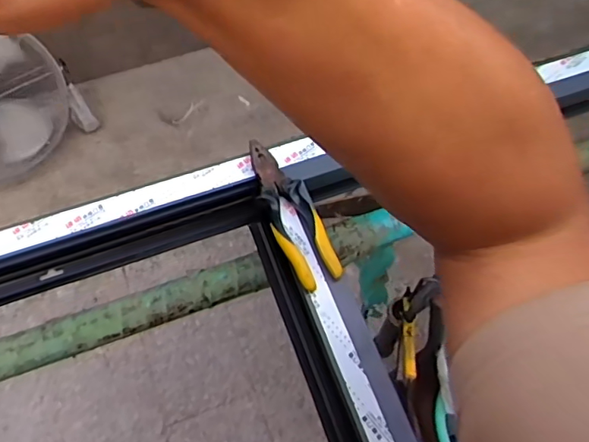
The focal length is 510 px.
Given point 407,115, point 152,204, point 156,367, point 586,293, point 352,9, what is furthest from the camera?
point 156,367

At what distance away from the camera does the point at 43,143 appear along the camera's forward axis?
1.894m

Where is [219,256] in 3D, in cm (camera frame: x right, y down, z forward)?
(-29.7, 14.0, 202.3)

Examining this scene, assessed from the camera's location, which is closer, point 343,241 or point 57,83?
point 343,241

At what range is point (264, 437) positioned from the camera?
1692 mm

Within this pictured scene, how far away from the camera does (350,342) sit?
561 millimetres

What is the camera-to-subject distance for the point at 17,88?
1755mm

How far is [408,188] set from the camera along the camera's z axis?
0.833ft

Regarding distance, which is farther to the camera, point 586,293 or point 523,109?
point 586,293

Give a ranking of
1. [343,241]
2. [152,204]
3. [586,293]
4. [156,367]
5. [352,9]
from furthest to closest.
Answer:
[156,367] > [343,241] > [152,204] > [586,293] > [352,9]

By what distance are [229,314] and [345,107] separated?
173.0 cm

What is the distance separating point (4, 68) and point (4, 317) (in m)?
0.871

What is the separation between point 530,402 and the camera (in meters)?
0.270

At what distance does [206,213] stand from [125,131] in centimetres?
163.6

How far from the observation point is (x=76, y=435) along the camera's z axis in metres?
1.657

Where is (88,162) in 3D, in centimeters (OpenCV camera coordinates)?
(-84.5, -23.8, 209.0)

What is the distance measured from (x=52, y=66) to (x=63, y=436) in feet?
4.172

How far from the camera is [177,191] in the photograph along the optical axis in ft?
2.079

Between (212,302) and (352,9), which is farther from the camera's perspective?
(212,302)

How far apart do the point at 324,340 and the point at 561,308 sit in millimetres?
337

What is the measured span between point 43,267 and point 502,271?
565 mm

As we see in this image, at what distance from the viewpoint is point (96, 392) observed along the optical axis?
174.1 centimetres

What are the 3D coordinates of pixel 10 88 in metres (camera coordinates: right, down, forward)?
(-0.972, -0.453, 1.744)
